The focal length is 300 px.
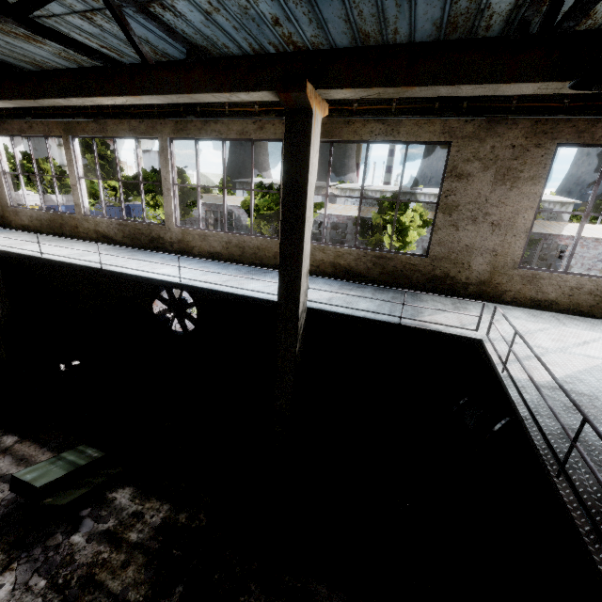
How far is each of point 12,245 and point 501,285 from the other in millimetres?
14550

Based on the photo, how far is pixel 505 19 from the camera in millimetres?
5461

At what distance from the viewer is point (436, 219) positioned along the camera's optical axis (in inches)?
288

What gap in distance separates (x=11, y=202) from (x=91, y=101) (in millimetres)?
9625

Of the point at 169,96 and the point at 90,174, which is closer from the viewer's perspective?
the point at 169,96

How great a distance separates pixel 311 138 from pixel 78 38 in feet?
24.1

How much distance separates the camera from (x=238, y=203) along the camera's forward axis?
1304 inches

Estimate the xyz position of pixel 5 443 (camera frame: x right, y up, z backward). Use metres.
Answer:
(-7.32, -3.53, -7.45)

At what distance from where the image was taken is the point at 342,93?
4.68 metres

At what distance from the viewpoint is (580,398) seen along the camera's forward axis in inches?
153

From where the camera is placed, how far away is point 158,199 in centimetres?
2694

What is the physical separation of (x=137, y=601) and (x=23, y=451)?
4.92 meters

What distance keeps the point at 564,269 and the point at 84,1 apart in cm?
1151

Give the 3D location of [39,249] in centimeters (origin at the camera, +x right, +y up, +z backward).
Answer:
(-833, 163, -957)

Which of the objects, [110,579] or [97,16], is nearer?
[110,579]

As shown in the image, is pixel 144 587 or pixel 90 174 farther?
pixel 90 174

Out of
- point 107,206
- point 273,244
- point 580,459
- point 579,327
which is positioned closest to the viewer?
point 580,459

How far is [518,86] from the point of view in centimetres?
391

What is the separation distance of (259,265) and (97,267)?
4.35 m

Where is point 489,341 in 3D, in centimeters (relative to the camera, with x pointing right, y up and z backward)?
(333, -72, -532)

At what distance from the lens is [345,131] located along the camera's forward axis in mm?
7387

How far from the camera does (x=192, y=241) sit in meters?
9.83

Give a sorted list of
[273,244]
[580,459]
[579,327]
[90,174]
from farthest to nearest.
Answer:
[90,174] > [273,244] > [579,327] > [580,459]
